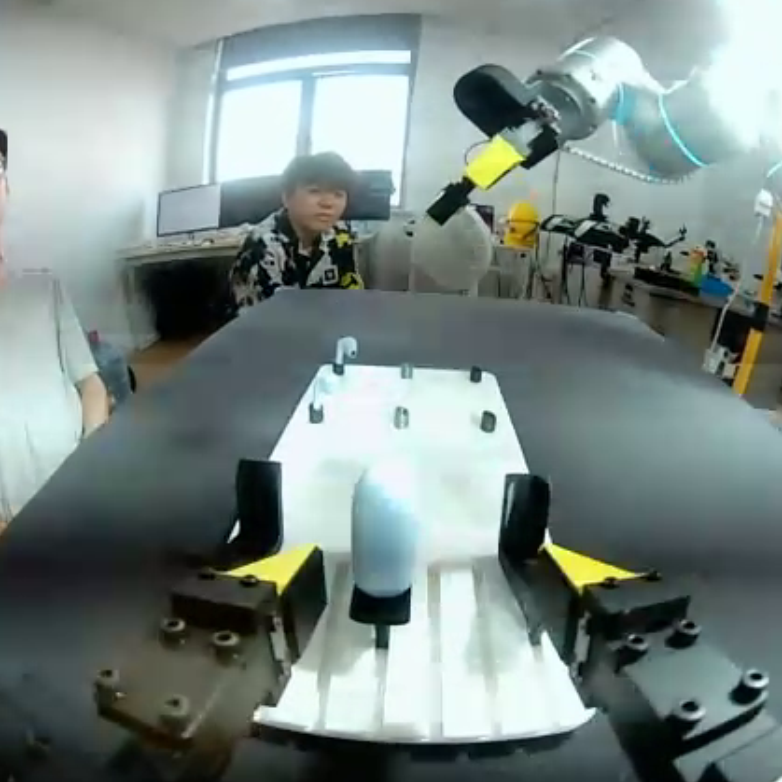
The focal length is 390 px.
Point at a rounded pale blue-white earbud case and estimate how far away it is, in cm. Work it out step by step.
Position in the image: (383, 530)
Edges: (351, 527), (418, 527)
Size in pixels = 418 - 351 = 67 px
Real size ≈ 2.2 cm
Depth = focal length × real size / size in pixels = 390 × 2.2 / 67 = 12.8 cm
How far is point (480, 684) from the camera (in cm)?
11.2
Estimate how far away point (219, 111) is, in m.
2.06
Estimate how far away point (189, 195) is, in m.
2.00
